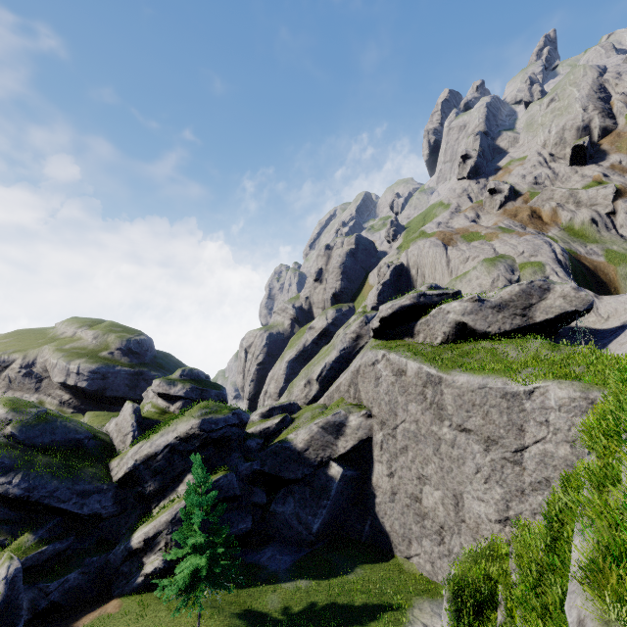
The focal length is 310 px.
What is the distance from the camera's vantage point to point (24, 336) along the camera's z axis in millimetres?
60188

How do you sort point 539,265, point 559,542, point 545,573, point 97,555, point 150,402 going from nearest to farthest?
point 545,573 → point 559,542 → point 97,555 → point 150,402 → point 539,265

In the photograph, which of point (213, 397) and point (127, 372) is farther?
point (127, 372)

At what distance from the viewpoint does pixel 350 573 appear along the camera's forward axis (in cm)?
2530

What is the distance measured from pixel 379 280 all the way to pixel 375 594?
44.9m

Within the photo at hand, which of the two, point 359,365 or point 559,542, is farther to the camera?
point 359,365

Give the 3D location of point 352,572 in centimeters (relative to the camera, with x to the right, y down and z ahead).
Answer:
(314, 2100, 2541)

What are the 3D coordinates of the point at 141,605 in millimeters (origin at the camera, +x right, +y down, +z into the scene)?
(-12246, 20828, 22328)

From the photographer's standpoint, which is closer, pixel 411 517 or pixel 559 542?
pixel 559 542

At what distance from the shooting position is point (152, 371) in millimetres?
54500

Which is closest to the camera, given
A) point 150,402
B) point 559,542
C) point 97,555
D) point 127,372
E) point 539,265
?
point 559,542

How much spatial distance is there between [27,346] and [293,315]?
50233mm

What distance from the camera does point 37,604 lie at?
22641 millimetres

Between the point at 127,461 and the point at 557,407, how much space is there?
104 feet

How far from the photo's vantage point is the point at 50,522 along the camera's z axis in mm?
25328

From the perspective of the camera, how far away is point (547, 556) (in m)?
11.9

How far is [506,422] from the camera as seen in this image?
62.6ft

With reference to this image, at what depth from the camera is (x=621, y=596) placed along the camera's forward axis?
549 cm

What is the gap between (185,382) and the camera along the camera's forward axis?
37.3 meters

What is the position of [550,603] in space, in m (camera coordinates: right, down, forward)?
(7.61, 9.34, 10.08)

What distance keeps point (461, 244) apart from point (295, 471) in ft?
150

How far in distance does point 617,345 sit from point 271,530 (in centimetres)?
3618

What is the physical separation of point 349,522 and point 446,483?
13733 mm
